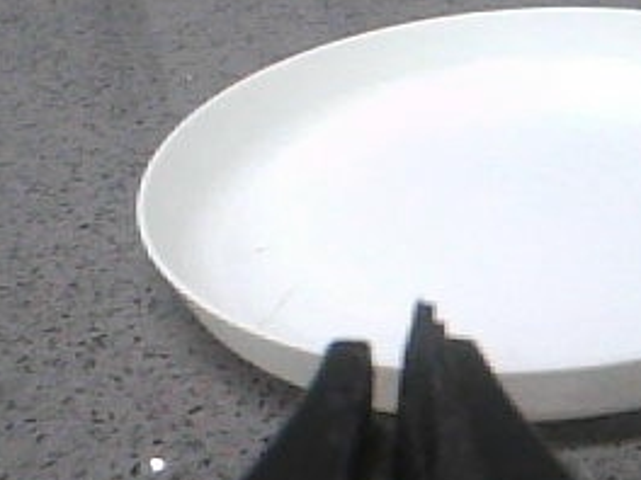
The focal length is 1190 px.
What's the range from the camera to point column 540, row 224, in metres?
0.290 m.
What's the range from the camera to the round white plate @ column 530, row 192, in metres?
0.305 m.
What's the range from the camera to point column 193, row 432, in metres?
0.240 m.
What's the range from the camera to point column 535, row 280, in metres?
0.268 m.
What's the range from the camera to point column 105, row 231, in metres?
0.321 m.
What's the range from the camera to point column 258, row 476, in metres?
0.089 m.
